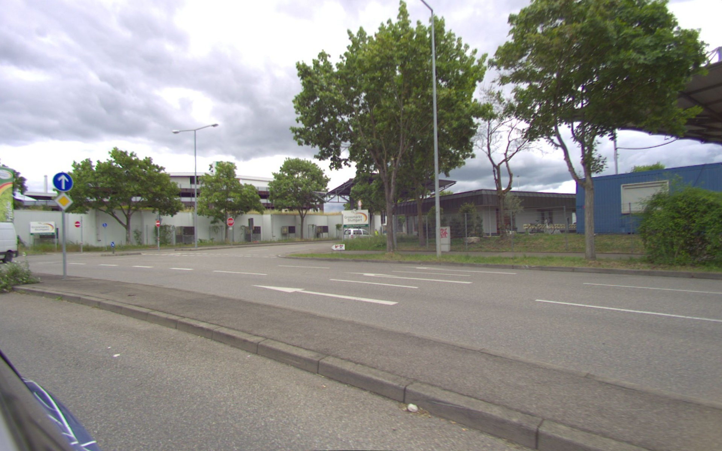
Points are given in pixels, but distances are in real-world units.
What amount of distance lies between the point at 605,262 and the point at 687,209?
108 inches

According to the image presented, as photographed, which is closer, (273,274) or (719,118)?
(273,274)

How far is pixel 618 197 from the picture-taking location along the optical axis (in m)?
18.7

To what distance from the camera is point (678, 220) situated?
37.5 feet

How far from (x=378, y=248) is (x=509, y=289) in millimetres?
17476

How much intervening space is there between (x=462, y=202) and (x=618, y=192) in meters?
11.9

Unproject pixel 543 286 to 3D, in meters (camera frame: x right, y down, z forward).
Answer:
(4.47, 1.43, 8.93)

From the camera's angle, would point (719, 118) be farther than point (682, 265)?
Yes

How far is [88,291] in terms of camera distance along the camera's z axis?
9197mm

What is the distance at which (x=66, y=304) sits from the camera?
8.10 metres

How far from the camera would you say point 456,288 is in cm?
877

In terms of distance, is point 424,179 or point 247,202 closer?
point 424,179

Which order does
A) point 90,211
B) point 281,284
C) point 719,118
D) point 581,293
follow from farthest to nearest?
point 90,211 > point 719,118 > point 281,284 > point 581,293

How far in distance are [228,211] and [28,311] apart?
47957 mm

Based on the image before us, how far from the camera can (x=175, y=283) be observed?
1181cm

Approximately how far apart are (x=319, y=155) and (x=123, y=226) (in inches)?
1280

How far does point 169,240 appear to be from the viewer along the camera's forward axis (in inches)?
1854

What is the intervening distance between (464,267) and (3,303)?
45.9 feet

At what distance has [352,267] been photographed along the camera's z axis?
638 inches

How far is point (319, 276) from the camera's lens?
12.7m

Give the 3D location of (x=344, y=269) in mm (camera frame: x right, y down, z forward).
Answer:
(-451, 1797, 15393)

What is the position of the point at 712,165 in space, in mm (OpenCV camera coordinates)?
(14982, -2394, 15767)

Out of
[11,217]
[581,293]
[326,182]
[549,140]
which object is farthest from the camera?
[326,182]
